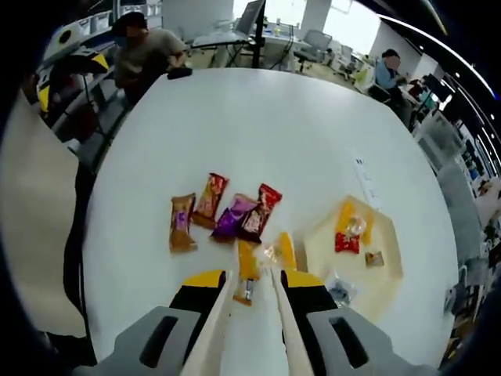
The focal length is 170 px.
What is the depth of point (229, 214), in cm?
21.8
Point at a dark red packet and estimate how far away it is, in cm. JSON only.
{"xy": [261, 211], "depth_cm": 22.9}
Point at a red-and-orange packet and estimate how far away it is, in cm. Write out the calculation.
Pixel: (210, 199)
Endpoints: (202, 226), (216, 173)
Size in the image = √((216 - 202)² + (226 - 173)²) = 55 px
Physical size ≈ 8.2 cm
Depth = focal length × physical size / size in the image = 170 × 8.2 / 55 = 25.3 cm
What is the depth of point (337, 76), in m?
2.84
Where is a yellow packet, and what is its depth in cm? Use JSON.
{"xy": [247, 268], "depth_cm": 19.4}
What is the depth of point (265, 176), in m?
0.28
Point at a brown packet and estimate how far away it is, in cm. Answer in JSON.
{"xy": [182, 222], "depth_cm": 20.4}
